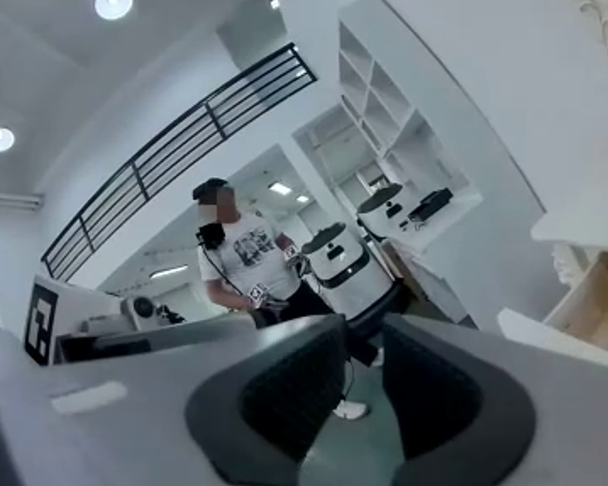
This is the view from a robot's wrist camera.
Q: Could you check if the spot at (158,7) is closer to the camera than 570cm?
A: Yes
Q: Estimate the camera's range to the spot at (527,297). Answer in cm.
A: Roughly 89cm
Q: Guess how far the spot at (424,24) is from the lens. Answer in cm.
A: Roughly 75cm
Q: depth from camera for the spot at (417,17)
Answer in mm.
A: Roughly 750mm
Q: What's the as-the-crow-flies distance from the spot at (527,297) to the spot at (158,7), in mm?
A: Roughly 5132mm
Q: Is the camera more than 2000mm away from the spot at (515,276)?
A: No
